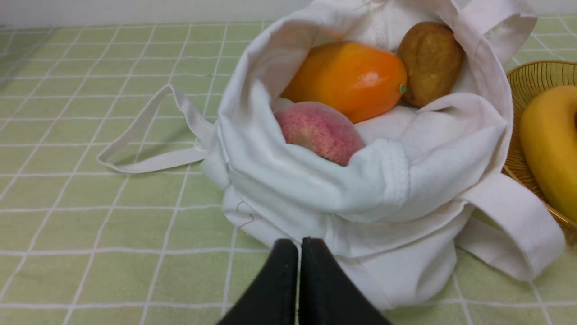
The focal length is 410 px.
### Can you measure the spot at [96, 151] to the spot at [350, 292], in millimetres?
320mm

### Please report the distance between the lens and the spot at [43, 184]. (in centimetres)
32.2cm

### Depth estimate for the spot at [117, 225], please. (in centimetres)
29.2cm

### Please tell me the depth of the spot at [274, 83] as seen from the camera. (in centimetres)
27.2cm

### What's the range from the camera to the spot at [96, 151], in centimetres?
34.9cm

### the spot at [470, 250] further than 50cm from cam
No

